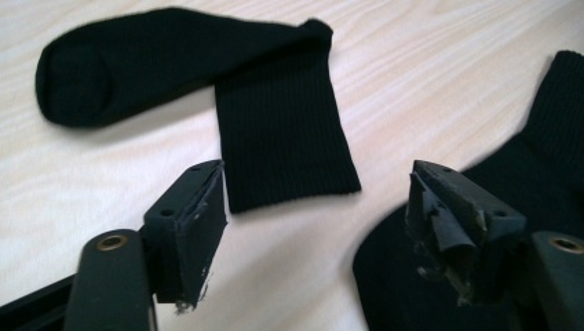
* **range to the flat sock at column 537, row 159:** 195 mm
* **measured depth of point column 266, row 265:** 151 mm
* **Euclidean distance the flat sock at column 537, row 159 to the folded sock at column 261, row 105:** 184 mm
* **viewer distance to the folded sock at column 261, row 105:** 187 mm
